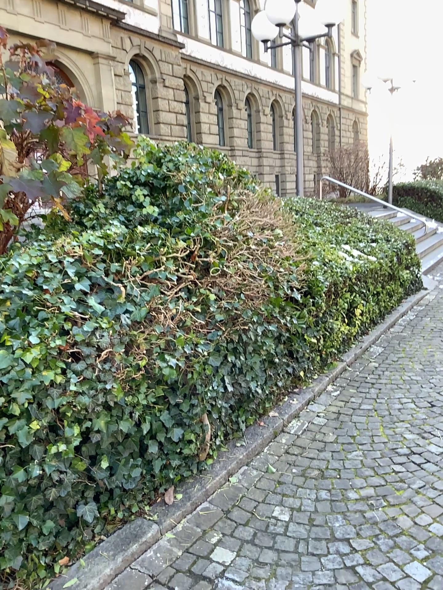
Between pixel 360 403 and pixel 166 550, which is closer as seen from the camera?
pixel 166 550

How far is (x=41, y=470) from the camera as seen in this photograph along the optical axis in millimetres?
2018

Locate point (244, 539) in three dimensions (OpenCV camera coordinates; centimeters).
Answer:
(11, 119, 232)

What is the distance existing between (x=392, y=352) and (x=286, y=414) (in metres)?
1.58

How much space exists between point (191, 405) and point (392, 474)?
118cm

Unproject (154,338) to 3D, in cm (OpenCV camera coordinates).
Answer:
(-33, 25, 246)

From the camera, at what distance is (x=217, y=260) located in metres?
3.06

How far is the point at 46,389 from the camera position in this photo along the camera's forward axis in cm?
197

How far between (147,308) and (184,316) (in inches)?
12.6

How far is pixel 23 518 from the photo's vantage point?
1955 millimetres

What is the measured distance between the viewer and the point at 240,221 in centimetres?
347

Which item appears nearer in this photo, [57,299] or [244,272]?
[57,299]

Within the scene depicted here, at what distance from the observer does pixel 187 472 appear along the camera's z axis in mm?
2740

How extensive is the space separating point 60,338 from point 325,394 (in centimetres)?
249

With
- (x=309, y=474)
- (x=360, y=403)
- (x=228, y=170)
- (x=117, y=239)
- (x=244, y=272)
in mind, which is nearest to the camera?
(x=117, y=239)

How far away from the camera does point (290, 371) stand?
3.84 metres

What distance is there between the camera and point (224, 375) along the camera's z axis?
3.06 meters

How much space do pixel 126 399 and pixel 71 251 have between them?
754mm

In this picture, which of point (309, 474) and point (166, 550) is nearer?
point (166, 550)

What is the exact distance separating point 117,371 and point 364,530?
1395 mm

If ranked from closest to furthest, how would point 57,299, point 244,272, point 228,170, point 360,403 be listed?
point 57,299
point 244,272
point 360,403
point 228,170

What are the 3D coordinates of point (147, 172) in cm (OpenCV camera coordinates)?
(-48, -76, 320)

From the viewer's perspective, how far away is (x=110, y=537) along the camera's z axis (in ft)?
7.39
